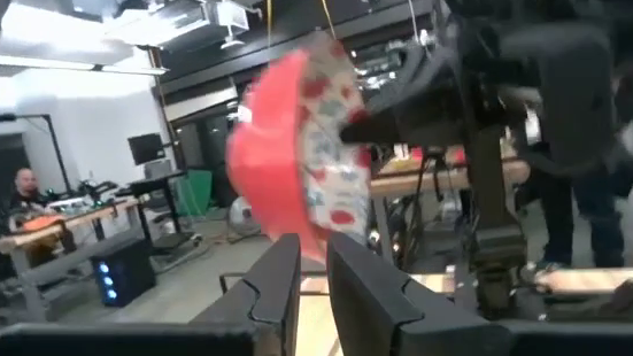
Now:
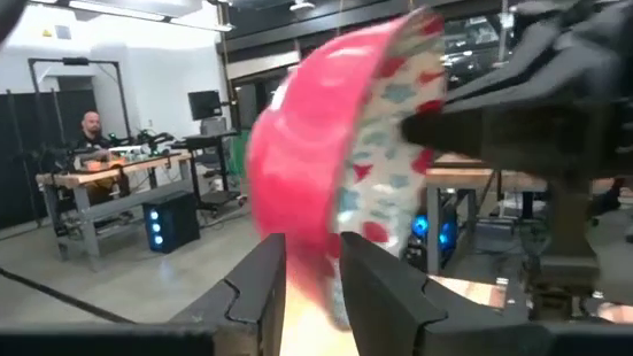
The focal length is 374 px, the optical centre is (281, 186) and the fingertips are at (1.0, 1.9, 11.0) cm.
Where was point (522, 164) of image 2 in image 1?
[431, 140]
